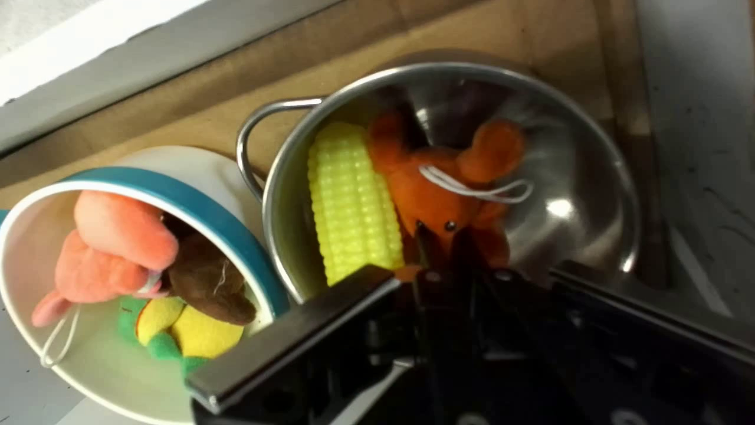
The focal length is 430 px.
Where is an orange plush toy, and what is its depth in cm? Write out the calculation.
Pixel: (439, 177)
Endpoints: (388, 185), (527, 195)
Apparent size = √((527 - 388)² + (195 - 185)²) = 139 px
True size ≈ 5.4 cm
Depth = focal length × true size / apparent size = 430 × 5.4 / 139 = 16.7 cm
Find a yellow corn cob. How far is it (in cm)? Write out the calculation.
Pixel: (352, 204)
Endpoints: (313, 208), (388, 191)
Apparent size = √((388 - 313)² + (208 - 191)²) = 77 px
True size ≈ 2.9 cm
Depth = focal length × true size / apparent size = 430 × 2.9 / 77 = 16.2 cm
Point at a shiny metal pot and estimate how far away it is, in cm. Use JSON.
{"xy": [575, 223], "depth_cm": 16.5}
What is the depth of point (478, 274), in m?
0.127
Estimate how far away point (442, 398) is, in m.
0.073
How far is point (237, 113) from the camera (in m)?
0.195
